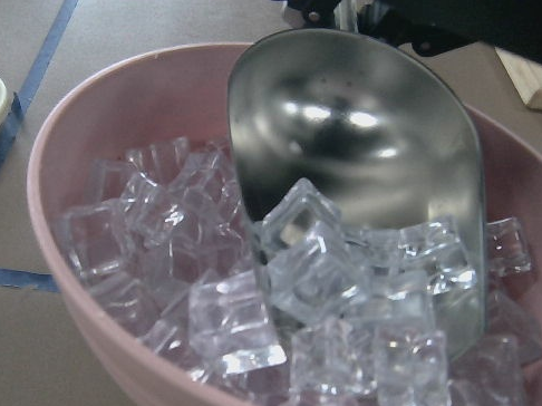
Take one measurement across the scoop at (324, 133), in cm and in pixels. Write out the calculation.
Physical size ≈ 11.5 cm
Edge pixels: (232, 70), (483, 242)
Apparent size = √((483 - 232)² + (242 - 70)²) = 304 px
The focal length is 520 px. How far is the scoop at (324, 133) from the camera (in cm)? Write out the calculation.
Distance = focal length × physical size / apparent size = 520 × 11.5 / 304 = 19.7 cm
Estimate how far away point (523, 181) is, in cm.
20.8
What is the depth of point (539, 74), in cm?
39.7
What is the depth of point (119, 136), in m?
0.220
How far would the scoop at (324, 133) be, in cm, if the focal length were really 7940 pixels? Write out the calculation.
Distance = focal length × physical size / apparent size = 7940 × 11.5 / 304 = 300.4 cm
